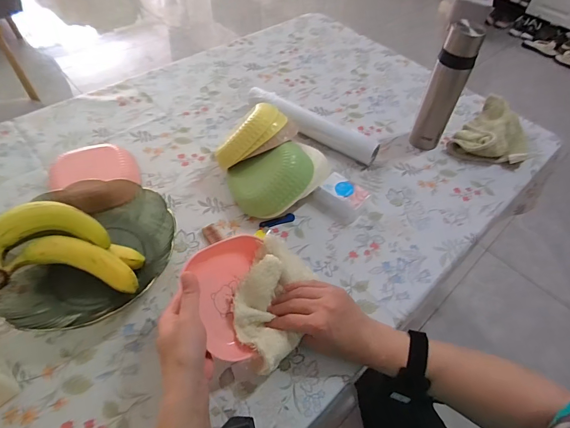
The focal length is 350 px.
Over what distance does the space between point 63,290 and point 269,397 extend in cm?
33.5

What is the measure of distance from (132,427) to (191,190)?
0.369 meters

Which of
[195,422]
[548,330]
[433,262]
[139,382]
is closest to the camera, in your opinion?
[195,422]

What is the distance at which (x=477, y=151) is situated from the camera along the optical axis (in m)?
0.698

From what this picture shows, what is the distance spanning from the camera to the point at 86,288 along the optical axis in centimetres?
54.0

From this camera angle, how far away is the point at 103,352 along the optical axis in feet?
1.532

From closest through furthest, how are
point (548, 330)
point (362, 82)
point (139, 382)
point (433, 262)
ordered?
point (139, 382), point (433, 262), point (362, 82), point (548, 330)

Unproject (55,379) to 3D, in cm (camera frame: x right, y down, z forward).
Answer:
(-28.1, 20.3, 44.8)

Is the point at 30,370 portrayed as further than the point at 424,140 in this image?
No

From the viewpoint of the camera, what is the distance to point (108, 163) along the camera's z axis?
62.5 centimetres

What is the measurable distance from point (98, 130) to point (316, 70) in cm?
52.6

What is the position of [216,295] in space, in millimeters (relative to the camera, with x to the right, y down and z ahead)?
(-87, 104, 457)

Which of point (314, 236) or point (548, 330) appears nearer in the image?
point (314, 236)

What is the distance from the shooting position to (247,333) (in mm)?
449

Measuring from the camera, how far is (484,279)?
4.251 feet

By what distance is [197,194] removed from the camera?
63.8 cm

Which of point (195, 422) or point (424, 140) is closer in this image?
point (195, 422)

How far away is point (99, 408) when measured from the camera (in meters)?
0.427

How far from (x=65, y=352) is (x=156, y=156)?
37.5cm

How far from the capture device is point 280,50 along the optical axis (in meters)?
0.966

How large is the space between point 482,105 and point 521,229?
2.895 feet

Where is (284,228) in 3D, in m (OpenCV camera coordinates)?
(0.000, 0.024, 0.602)

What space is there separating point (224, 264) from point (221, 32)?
2.485 meters
